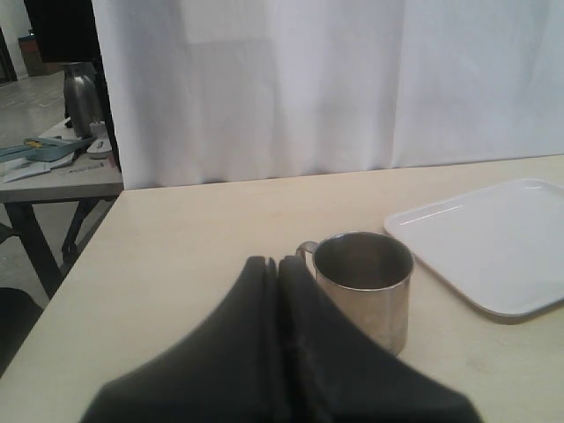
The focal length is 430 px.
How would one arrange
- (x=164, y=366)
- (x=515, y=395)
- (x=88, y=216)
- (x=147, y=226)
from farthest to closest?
1. (x=88, y=216)
2. (x=147, y=226)
3. (x=515, y=395)
4. (x=164, y=366)

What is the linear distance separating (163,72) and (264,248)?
28.4 cm

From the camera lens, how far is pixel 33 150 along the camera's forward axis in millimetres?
907

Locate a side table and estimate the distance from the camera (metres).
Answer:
(62,172), 0.846 metres

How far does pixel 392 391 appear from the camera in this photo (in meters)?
0.056

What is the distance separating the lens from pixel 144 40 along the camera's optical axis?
22.77 inches

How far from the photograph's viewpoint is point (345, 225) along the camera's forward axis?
1.811ft

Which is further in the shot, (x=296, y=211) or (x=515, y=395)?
(x=296, y=211)

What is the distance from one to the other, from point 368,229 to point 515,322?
0.635 ft

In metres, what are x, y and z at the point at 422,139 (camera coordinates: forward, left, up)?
(0.662, -0.216, 0.079)

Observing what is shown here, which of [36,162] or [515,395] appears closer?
[515,395]

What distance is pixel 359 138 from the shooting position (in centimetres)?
65.7

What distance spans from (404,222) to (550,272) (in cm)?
16.2

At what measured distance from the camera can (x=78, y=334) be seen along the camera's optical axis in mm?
413

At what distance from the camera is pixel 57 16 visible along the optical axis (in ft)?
2.618

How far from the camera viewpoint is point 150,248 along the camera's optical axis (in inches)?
21.15

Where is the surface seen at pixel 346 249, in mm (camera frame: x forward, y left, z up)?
(380, -58, -51)

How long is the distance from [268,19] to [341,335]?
21.71 inches
